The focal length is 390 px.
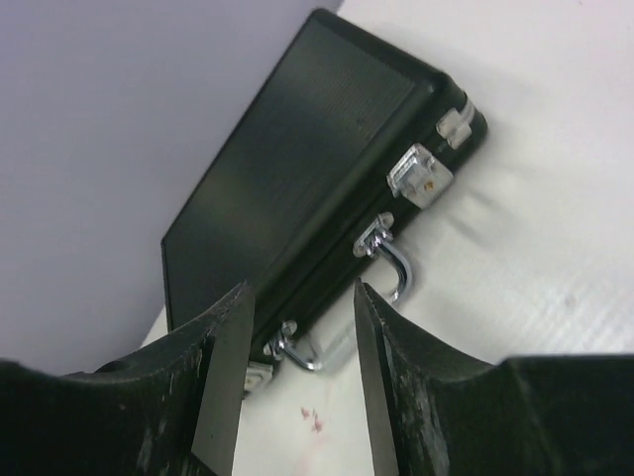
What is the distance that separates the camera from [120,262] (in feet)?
1.736

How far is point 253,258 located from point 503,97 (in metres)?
0.196

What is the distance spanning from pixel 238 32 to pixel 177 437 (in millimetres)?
481

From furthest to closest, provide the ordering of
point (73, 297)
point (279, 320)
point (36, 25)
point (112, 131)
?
point (73, 297), point (112, 131), point (36, 25), point (279, 320)

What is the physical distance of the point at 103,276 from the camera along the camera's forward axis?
528 mm

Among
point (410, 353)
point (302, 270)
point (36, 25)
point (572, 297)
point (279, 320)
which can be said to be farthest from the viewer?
point (36, 25)

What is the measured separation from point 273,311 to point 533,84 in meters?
0.217

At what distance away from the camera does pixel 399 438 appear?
2.76 inches

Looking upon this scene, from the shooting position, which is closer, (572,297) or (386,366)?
(386,366)

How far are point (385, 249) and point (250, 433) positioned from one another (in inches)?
7.72

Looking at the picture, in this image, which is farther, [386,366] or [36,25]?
[36,25]

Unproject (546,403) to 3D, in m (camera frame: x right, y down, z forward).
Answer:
(0.019, 0.013, 0.032)

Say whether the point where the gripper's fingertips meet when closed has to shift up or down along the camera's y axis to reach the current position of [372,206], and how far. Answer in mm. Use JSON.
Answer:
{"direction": "up", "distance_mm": 40}

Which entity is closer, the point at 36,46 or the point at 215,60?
the point at 36,46

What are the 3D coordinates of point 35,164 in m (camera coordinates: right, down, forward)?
(-0.319, -0.085, 0.430)

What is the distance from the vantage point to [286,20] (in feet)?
1.545

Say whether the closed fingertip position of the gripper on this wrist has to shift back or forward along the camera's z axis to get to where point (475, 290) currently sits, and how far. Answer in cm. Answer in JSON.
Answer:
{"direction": "forward", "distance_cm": 6.7}

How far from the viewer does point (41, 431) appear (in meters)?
0.040

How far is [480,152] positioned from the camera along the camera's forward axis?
24.2 cm

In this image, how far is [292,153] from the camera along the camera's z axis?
28.6 cm

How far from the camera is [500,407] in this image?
38 millimetres

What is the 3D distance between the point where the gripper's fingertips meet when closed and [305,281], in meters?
0.110

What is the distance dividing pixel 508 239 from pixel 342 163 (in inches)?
4.11

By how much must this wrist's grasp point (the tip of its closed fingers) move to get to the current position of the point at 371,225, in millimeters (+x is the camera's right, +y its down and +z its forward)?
(38, -29, 92)

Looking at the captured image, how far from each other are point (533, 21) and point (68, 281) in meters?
0.573

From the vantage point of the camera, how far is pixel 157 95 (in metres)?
0.449

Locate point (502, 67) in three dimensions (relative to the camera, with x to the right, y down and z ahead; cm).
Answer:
(11.9, -11.2, 25.1)
